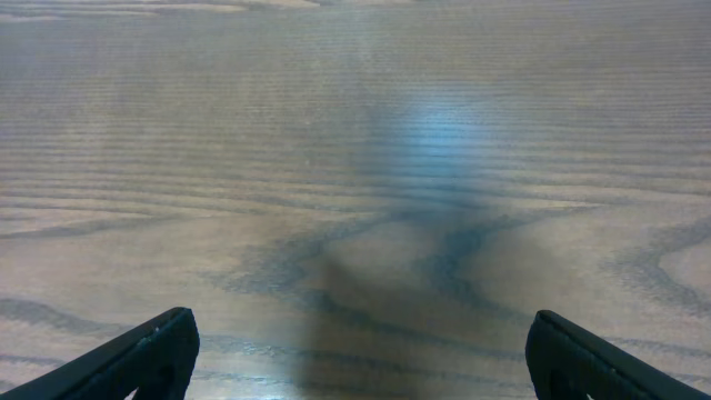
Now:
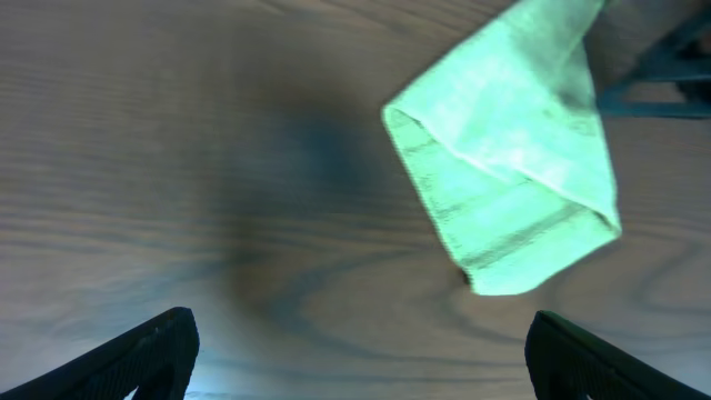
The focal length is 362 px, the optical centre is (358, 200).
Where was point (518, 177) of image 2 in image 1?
out of view
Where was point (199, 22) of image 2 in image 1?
[339, 23]
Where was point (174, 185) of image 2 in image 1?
[326, 153]
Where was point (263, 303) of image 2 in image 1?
[421, 264]
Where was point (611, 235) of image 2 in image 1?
out of view
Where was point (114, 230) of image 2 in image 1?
[276, 195]
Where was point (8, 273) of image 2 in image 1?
[196, 233]
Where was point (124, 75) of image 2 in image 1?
[282, 71]
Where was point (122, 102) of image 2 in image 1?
[280, 92]
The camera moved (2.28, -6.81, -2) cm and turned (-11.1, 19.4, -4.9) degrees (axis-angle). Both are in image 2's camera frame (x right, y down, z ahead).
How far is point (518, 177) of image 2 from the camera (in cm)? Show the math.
Same point in image 1: out of view, so can't triangulate
Depth ≈ 29.8 cm
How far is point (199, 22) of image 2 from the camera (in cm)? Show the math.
Same point in image 1: (339, 23)
Lens distortion: small
With the camera's turn undone = (339, 23) rotated by (11.1, -19.4, 4.9) degrees = (220, -101)
Parallax in y = -101 − 22 = -123 px
Pixels from centre = -101 − 200 = -301 px
Depth = (focal length × move down − pixels from centre × move ahead) ÷ parallax = (362 × (-6.81) − (-301) × (-2)) ÷ (-123) = (-2465.22 − 602) ÷ (-123) = -3067.22 ÷ (-123) = 24.9 cm
